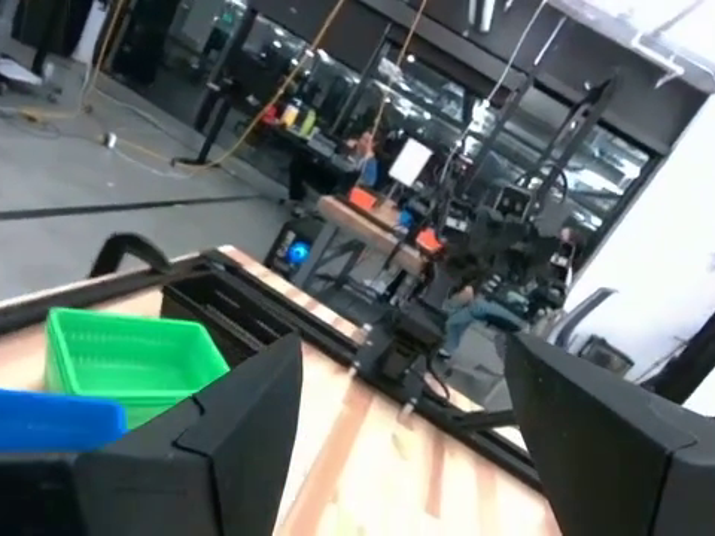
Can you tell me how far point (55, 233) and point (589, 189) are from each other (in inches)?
186.57

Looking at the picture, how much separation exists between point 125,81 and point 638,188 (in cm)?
546.1

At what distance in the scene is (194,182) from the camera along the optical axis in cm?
446.3

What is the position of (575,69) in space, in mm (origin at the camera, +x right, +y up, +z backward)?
(2183, 1990, -4808)

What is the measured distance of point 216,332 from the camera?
0.58m

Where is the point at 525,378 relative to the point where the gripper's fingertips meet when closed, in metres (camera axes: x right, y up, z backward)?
(0.023, -0.002, 0.014)

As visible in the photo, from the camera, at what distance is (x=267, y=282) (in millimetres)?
956

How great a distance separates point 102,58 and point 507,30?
13.550 feet

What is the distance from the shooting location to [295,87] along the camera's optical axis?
4.73 meters

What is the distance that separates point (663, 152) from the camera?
4775mm

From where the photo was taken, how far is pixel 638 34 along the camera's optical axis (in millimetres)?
4447

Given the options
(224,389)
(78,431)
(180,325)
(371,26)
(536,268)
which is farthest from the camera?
(371,26)

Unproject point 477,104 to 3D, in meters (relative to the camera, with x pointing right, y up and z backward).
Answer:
(1.194, 1.625, -4.810)

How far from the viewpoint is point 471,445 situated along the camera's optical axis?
2.616ft

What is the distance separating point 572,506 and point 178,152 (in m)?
5.30

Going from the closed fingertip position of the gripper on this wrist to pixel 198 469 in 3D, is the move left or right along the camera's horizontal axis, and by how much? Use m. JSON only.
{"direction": "left", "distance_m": 0.029}

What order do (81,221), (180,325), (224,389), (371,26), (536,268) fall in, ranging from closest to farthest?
(224,389), (180,325), (536,268), (81,221), (371,26)

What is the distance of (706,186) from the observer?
451.2cm

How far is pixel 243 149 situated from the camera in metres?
5.06

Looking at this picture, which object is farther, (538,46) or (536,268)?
(538,46)

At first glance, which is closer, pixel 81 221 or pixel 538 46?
pixel 81 221

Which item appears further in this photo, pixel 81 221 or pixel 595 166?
pixel 595 166

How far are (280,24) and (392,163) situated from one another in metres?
2.52

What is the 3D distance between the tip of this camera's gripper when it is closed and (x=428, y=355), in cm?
71.1

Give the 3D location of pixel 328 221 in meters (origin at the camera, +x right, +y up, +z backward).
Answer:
(-0.144, 0.232, -2.400)

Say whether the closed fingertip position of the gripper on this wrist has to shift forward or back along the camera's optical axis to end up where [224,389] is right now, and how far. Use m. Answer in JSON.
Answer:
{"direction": "back", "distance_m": 0.032}

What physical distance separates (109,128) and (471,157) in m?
3.45
